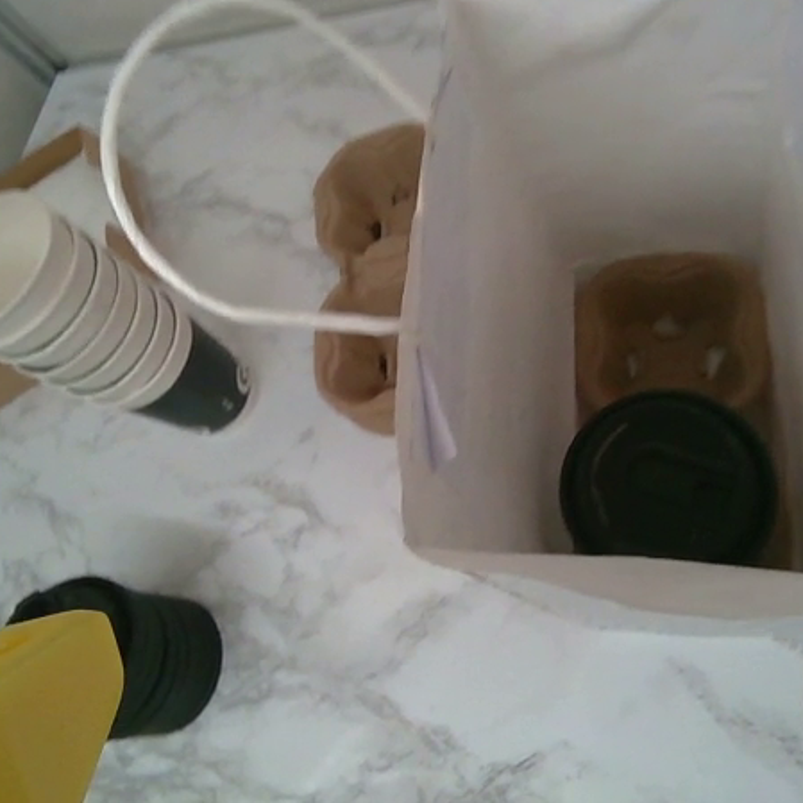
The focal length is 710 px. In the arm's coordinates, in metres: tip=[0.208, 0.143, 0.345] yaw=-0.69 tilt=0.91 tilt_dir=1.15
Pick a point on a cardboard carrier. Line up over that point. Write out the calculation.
Cardboard carrier: at (675, 329)
Spot straight below the gripper: (670, 693)
Offset right in the picture ≈ 0.028 m
Offset up in the picture ≈ 0.211 m
Picture right, in the arm's axes = (cos(yaw), sin(yaw)) = (cos(-0.69), sin(-0.69)) = (0.771, -0.637)
Picture up, in the arm's axes = (-sin(yaw), cos(yaw)) = (0.637, 0.771)
Move = offset right × picture right + offset up × picture up = 0.028 × (0.771, -0.637) + 0.211 × (0.637, 0.771) = (0.156, 0.145) m
Goal = tip + move = (0.208, 0.143) + (0.156, 0.145) = (0.364, 0.288) m
Distance to move = √(0.156² + 0.145²) = 0.213 m
Already lined up (within 0.02 m)? 0.213 ≥ 0.02, so no
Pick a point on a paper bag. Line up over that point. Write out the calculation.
Paper bag: at (603, 52)
Spot straight below the gripper: (670, 693)
Offset right in the picture ≈ 0.018 m, after correcting for the viewing angle (in raw pixels, the point is left of the landing spot)
Offset up in the picture ≈ 0.229 m
Picture right, in the arm's axes = (cos(yaw), sin(yaw)) = (cos(-0.69), sin(-0.69)) = (0.771, -0.637)
Picture up, in the arm's axes = (-sin(yaw), cos(yaw)) = (0.637, 0.771)
Move = offset right × picture right + offset up × picture up = 0.018 × (0.771, -0.637) + 0.229 × (0.637, 0.771) = (0.160, 0.165) m
Goal = tip + move = (0.208, 0.143) + (0.160, 0.165) = (0.368, 0.308) m
Distance to move = √(0.160² + 0.165²) = 0.230 m
Already lined up (within 0.02 m)? 0.230 ≥ 0.02, so no
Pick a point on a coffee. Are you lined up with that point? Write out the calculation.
Coffee: at (669, 476)
Spot straight below the gripper: (670, 693)
Offset right in the picture ≈ 0.019 m
Offset up in the picture ≈ 0.081 m
Picture right, in the arm's axes = (cos(yaw), sin(yaw)) = (cos(-0.69), sin(-0.69)) = (0.771, -0.637)
Picture up, in the arm's axes = (-sin(yaw), cos(yaw)) = (0.637, 0.771)
Move = offset right × picture right + offset up × picture up = 0.019 × (0.771, -0.637) + 0.081 × (0.637, 0.771) = (0.066, 0.050) m
Goal = tip + move = (0.208, 0.143) + (0.066, 0.050) = (0.274, 0.193) m
Distance to move = √(0.066² + 0.050²) = 0.083 m
Lined up (within 0.02 m)? 0.083 ≥ 0.02, so no
